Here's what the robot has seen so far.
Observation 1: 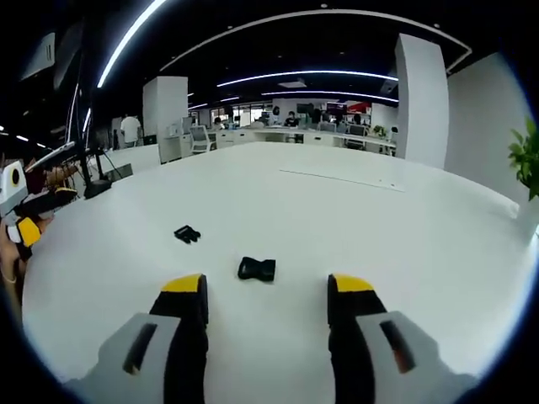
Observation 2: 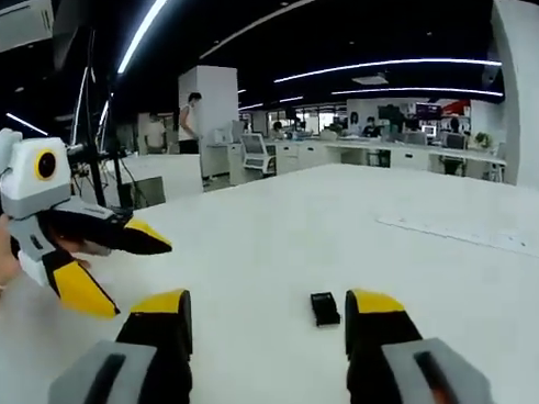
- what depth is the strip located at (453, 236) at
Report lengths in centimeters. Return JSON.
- {"answer_cm": 27.0}
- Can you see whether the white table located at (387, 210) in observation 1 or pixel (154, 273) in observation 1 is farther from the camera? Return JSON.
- {"answer": "white table located at (387, 210) in observation 1"}
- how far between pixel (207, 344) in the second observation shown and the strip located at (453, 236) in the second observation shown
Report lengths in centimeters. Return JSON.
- {"answer_cm": 35.4}
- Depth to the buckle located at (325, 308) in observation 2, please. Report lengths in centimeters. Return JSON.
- {"answer_cm": 17.8}
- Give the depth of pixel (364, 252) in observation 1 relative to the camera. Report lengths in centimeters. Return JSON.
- {"answer_cm": 15.9}
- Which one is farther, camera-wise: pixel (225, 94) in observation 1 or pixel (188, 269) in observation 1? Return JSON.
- {"answer": "pixel (225, 94) in observation 1"}
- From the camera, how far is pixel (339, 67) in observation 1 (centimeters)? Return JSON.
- {"answer_cm": 329.6}
